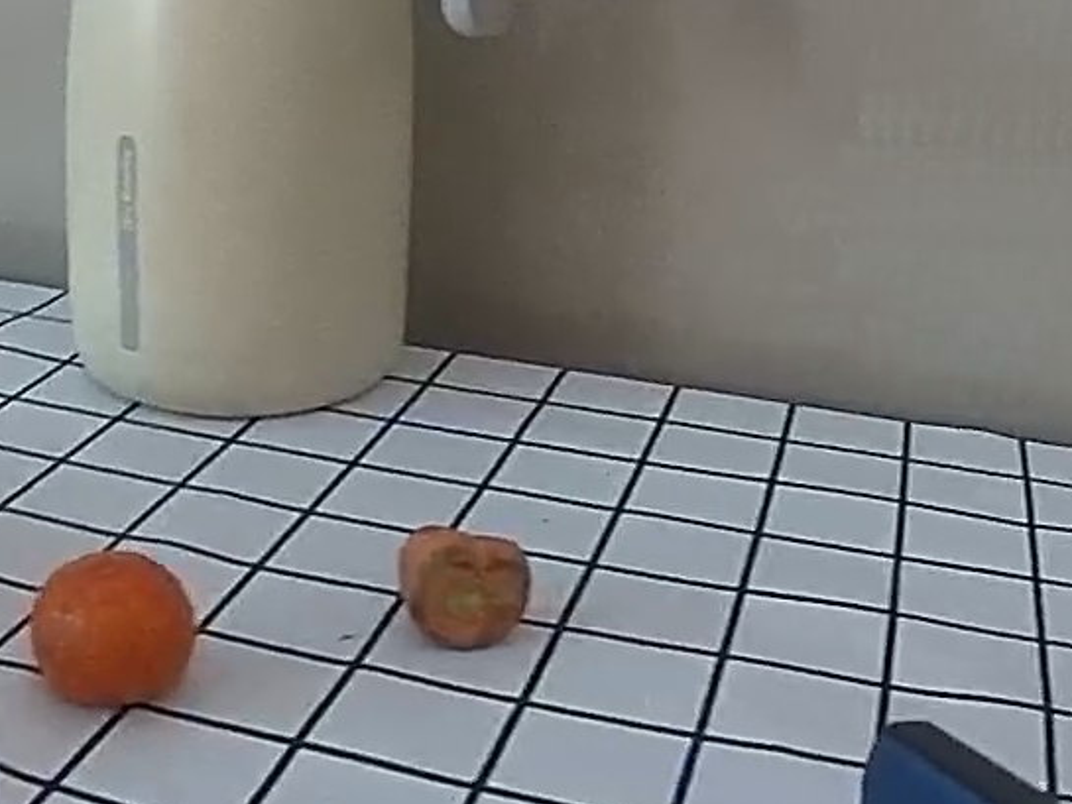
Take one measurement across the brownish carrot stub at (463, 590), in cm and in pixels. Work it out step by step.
True span ≈ 3.6 cm
Endpoints: (397, 579), (527, 601)
Span in pixels = √((527 − 397)² + (601 − 579)²) = 132 px
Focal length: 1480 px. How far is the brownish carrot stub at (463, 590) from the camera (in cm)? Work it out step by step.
Depth = focal length × true span / span in pixels = 1480 × 3.6 / 132 = 40.4 cm
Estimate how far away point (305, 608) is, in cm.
42.2
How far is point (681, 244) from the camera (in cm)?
60.4
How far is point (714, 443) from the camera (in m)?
0.54
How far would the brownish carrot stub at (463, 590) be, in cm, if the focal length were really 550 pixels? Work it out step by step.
Depth = focal length × true span / span in pixels = 550 × 3.6 / 132 = 15.0 cm
